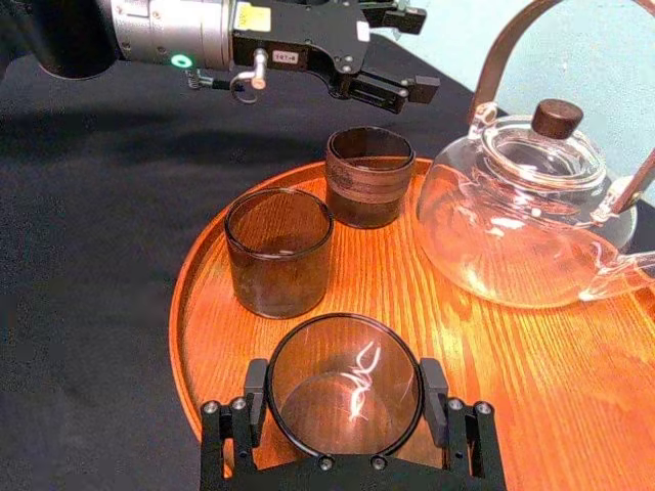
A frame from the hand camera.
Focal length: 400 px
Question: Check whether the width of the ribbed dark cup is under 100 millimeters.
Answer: Yes.

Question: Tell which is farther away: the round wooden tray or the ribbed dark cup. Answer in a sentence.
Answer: The farther one is the ribbed dark cup.

